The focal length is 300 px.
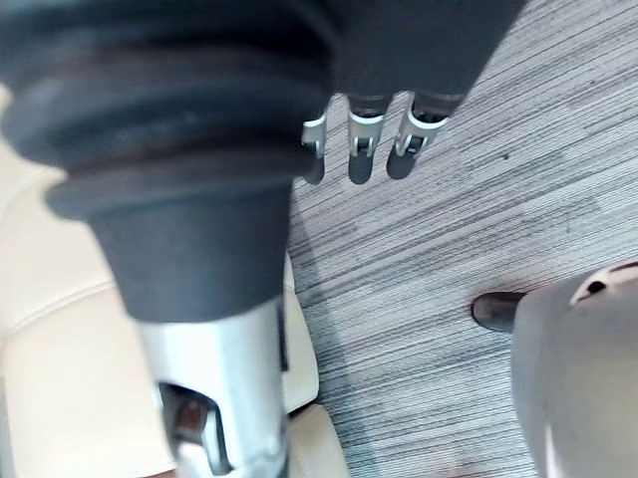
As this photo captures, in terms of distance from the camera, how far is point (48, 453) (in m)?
0.315

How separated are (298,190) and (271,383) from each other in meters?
0.672

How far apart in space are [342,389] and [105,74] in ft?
2.019

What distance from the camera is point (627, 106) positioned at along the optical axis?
0.474 metres

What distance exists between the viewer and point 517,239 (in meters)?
0.505

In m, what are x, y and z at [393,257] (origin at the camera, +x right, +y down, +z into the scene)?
(0.160, 0.013, 0.582)

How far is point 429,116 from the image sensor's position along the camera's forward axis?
0.105 meters

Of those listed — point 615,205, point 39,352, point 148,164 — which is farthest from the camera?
point 615,205

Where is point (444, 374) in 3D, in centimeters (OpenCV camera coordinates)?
(22.9, 21.4, 51.5)

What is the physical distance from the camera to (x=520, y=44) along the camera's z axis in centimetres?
56.1

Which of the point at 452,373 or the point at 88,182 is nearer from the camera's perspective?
the point at 88,182

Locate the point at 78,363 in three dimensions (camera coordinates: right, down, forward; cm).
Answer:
(-25.2, 12.3, 32.4)

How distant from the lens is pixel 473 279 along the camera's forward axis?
522 mm

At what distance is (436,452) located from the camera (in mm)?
501

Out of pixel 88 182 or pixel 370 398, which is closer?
pixel 88 182

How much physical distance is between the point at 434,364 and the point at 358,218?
0.308m

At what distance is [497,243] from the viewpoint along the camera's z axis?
51.6 cm

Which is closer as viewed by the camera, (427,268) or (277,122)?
(277,122)

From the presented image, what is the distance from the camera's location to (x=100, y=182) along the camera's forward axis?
4.0cm

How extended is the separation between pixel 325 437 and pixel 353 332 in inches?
7.24

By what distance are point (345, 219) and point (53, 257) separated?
48.3 cm

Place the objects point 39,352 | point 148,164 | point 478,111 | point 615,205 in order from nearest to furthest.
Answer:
point 148,164 < point 39,352 < point 615,205 < point 478,111

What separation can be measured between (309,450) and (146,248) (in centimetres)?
49.9
